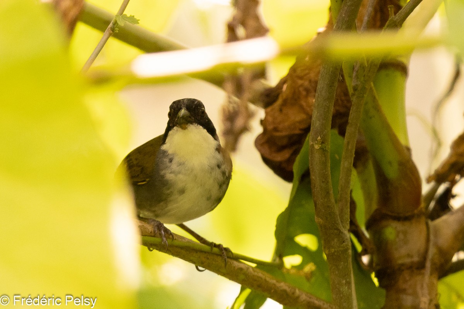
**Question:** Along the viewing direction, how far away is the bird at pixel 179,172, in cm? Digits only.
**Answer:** 55.2

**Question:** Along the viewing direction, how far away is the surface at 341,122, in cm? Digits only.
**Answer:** 50.7

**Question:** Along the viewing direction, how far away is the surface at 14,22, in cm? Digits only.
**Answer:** 27.3

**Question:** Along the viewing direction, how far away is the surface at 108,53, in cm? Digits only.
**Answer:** 56.7

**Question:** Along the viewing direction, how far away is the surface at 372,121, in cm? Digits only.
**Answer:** 44.5

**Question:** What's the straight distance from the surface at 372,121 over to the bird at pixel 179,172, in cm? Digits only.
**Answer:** 17.1

